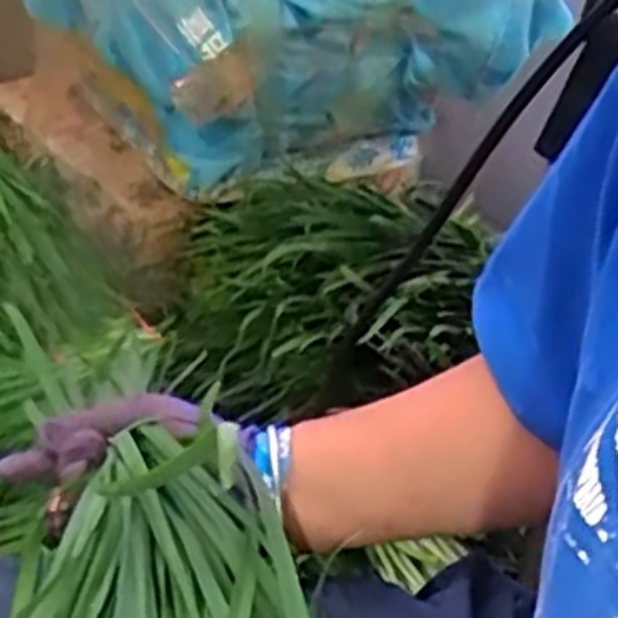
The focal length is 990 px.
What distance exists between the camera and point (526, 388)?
16.70 inches

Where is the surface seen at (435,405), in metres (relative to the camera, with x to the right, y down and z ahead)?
(0.060, 0.046, 0.471)

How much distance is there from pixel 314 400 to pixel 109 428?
1.394 ft

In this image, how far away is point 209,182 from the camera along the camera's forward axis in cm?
101.9

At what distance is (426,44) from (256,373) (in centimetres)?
38.1

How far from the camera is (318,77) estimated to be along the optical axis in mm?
1036

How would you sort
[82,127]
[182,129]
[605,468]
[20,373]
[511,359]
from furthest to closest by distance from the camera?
[82,127], [182,129], [20,373], [511,359], [605,468]

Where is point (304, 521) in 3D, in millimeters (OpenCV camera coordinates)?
(-2, 98, 447)

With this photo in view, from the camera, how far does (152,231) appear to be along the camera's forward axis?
1.054m

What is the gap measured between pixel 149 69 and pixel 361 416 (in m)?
0.566

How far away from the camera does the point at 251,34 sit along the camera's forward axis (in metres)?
0.929

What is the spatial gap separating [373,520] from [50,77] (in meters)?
0.760

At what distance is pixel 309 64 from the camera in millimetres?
1016

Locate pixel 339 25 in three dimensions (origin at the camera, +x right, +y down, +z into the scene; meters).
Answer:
(0.031, -0.282, 1.005)

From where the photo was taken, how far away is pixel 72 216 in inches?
41.84

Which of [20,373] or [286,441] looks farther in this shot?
[20,373]

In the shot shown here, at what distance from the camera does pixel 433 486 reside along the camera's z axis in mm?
455

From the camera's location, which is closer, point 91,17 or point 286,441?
point 286,441

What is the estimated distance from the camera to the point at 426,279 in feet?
3.079

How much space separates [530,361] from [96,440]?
202mm

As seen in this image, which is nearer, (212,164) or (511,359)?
(511,359)

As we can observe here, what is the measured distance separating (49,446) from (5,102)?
0.761 meters

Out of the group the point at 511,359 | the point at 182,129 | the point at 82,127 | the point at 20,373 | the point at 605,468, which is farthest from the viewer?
the point at 82,127
